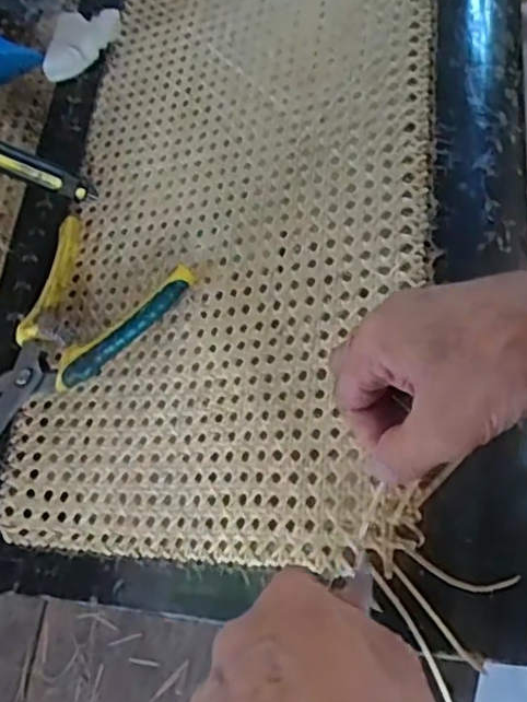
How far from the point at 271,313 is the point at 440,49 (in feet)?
0.710

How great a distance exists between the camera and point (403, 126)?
0.446 meters

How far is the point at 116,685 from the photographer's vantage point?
115.8 centimetres

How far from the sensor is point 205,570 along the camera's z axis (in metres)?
0.427

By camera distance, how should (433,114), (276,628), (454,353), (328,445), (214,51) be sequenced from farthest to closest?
(214,51) → (433,114) → (328,445) → (454,353) → (276,628)

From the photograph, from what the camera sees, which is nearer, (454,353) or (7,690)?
(454,353)

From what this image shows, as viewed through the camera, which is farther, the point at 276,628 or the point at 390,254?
the point at 390,254

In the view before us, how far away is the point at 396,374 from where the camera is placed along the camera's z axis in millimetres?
312

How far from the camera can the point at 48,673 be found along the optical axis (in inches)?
45.63

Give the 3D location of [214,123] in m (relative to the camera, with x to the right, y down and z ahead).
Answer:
(-0.039, -0.180, 0.540)

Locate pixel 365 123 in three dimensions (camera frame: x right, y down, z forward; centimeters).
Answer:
(7.0, -15.6, 46.2)

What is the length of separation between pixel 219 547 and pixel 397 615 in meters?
0.120

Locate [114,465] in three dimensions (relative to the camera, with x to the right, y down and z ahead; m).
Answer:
(-0.102, 0.078, 0.485)

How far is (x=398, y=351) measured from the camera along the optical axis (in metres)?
0.305

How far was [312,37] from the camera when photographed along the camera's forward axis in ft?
1.705

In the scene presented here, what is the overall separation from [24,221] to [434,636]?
441mm

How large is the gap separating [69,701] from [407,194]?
1049mm

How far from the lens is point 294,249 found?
1.507 feet

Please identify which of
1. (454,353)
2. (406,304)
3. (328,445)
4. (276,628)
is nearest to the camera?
(276,628)

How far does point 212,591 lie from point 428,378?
0.664ft

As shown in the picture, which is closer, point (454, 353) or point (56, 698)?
point (454, 353)

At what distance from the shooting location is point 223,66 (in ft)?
1.821

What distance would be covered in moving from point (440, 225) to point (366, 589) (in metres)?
0.214
